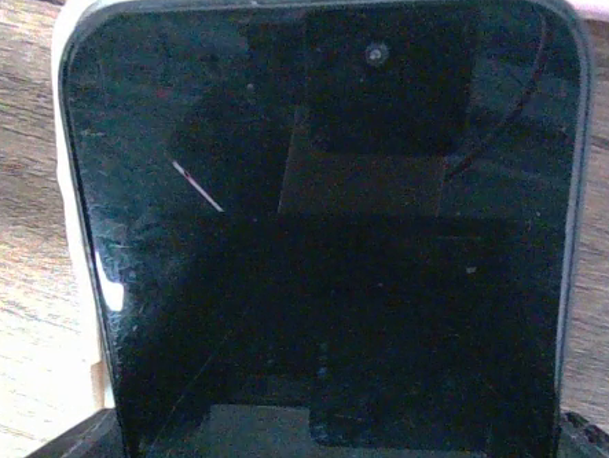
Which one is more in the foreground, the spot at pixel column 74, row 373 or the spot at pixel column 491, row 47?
the spot at pixel column 491, row 47
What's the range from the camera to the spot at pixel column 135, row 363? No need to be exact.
9 cm
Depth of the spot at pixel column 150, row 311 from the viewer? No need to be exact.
8 cm
